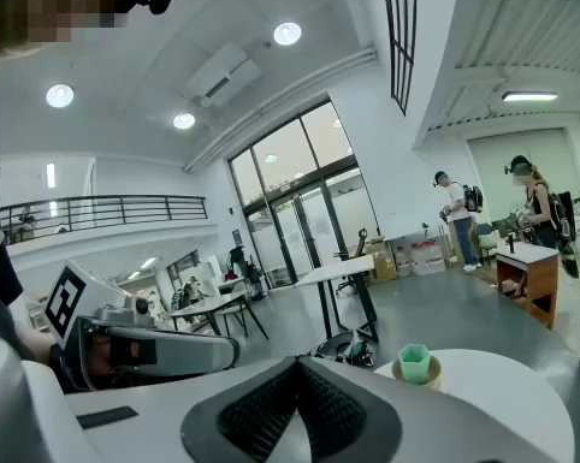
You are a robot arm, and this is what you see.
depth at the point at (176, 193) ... 494.5 cm
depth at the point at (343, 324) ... 197.5 cm
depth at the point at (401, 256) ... 305.6 cm
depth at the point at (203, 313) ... 174.6 cm
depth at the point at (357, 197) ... 409.6 cm
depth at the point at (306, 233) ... 469.7 cm
